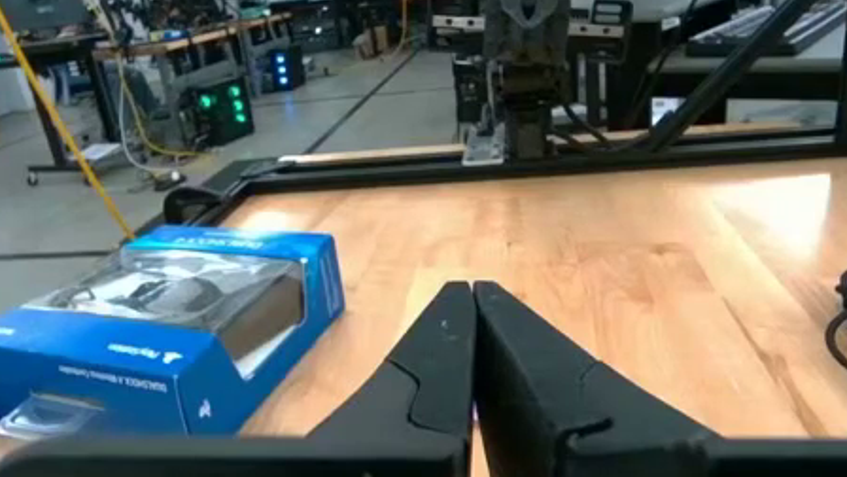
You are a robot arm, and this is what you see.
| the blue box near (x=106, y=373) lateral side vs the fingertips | Left. |
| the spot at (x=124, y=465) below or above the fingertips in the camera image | Below. |
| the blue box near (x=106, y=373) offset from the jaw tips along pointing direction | 187 mm. |
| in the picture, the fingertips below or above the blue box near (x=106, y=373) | Above. |
